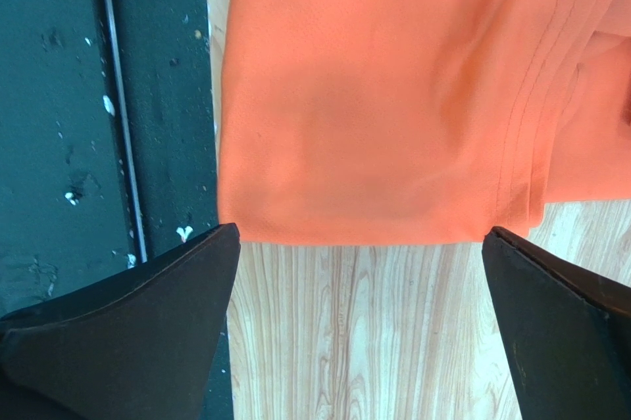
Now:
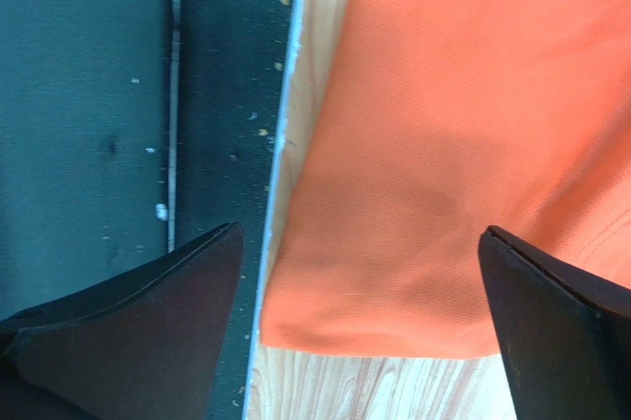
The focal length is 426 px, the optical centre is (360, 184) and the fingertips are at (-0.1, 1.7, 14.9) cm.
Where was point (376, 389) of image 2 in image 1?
[354, 297]
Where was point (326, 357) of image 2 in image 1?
[295, 262]
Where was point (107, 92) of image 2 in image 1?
out of view
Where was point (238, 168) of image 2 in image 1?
[181, 73]
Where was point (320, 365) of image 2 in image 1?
[291, 272]
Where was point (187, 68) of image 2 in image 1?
out of view
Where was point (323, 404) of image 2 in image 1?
[303, 317]
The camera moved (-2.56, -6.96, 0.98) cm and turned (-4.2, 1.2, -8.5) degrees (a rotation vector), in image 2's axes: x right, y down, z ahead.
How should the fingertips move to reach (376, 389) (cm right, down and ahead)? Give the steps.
Same point in image 1: (354, 297)
Lens distortion: small
Corrected for the turn = (354, 297) rotated by (4.2, -1.2, 8.5) degrees = (331, 262)
Disparity in y = 262 - 389 = -127 px
Pixels from centre = 262 - 184 = 78 px
Depth = (focal length * move down - pixels from centre * move ahead) / disparity = (426 * (-6.96) - 78 * 0.98) / (-127) = (-2964.96 - 76.44) / (-127) = -3041.4 / (-127) = 23.9 cm
Right of the camera = (x - centre x) * depth / focal length = (376 - 360) * 23.9 / 426 = 0.9 cm
Down from the camera = (y - centre y) * depth / focal length = (389 - 184) * 23.9 / 426 = 11.5 cm
From the fingertips = (right, down, depth) - fingertips = (0.9, 11.5, 23.9) - (-0.1, 1.7, 14.9) = (1.0, 9.8, 9.0) cm
If I closed now, would that point be between the fingertips? no
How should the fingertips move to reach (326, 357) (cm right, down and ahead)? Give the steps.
Same point in image 1: (295, 262)
Lens distortion: small
Corrected for the turn = (295, 262) rotated by (4.2, -1.2, 8.5) degrees = (278, 219)
Disparity in y = 219 - 357 = -138 px
Pixels from centre = 219 - 184 = 35 px
Depth = (focal length * move down - pixels from centre * move ahead) / disparity = (426 * (-6.96) - 35 * 0.98) / (-138) = (-2964.96 - 34.3) / (-138) = -2999.26 / (-138) = 21.7 cm
Right of the camera = (x - centre x) * depth / focal length = (326 - 360) * 21.7 / 426 = -1.7 cm
Down from the camera = (y - centre y) * depth / focal length = (357 - 184) * 21.7 / 426 = 8.8 cm
From the fingertips = (right, down, depth) - fingertips = (-1.7, 8.8, 21.7) - (-0.1, 1.7, 14.9) = (-1.6, 7.1, 6.8) cm
If I closed now, would that point be between the fingertips? no
